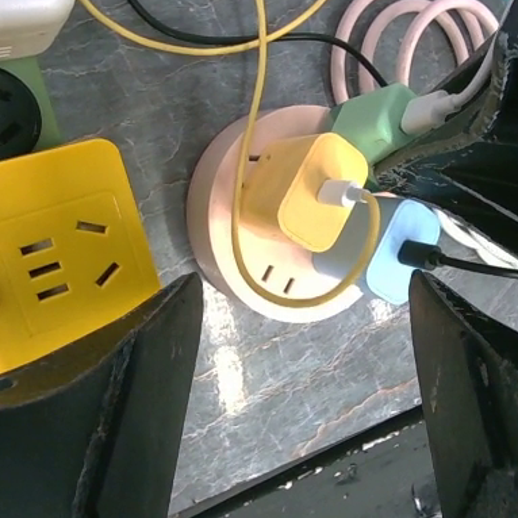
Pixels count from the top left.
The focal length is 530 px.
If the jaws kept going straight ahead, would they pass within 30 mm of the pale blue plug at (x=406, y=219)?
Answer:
no
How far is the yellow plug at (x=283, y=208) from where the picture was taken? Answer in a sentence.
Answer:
The z-distance from the camera to the yellow plug at (x=283, y=208) is 190 mm.
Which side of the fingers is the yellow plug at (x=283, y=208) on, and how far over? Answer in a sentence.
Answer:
The TCP must translate sideways to align with the yellow plug at (x=283, y=208), by 8 mm left.
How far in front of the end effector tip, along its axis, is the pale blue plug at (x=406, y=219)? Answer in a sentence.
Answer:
In the gripper's forward direction, the gap from the tips to the pale blue plug at (x=406, y=219) measures 51 mm.
